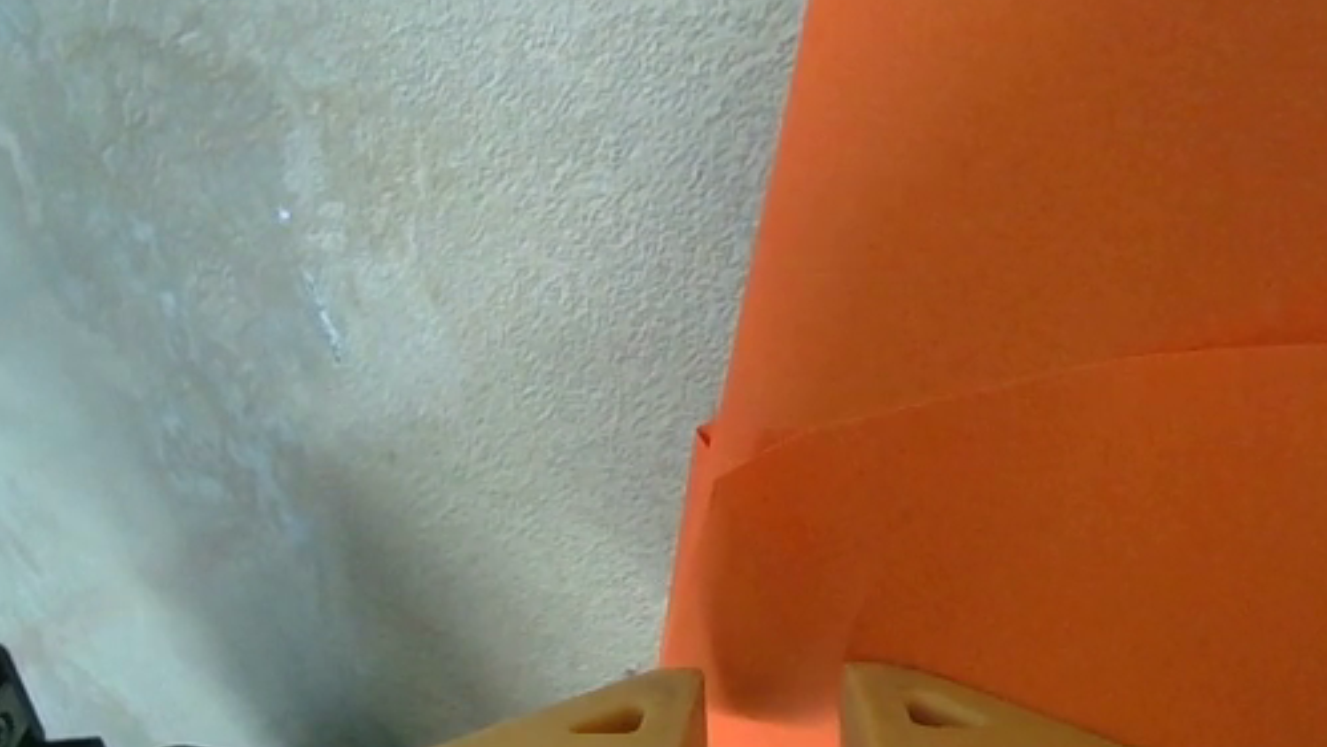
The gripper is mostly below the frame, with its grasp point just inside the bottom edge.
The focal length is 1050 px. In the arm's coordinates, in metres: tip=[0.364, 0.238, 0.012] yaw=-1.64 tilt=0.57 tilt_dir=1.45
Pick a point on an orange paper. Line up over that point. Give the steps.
Orange paper: at (1182, 392)
Where the gripper would land: (783, 711)
Error right in the picture ≈ 0.028 m
Error up in the picture ≈ 0.041 m
Picture right, in the arm's axes = (cos(yaw), sin(yaw)) = (cos(-1.64), sin(-1.64)) = (-0.069, -0.998)
Picture up, in the arm's axes = (-sin(yaw), cos(yaw)) = (0.998, -0.069)
Move = error right * picture right + error up * picture up = 0.028 * (-0.069, -0.998) + 0.041 * (0.998, -0.069) = (0.039, -0.031) m
Goal = tip + move = (0.364, 0.238) + (0.039, -0.031) = (0.403, 0.207) m
Distance to move = sqrt(0.039^2 + (-0.031)^2) = 0.050 m
Already lined up (within 0.02 m)? 0.050 >= 0.02, so no
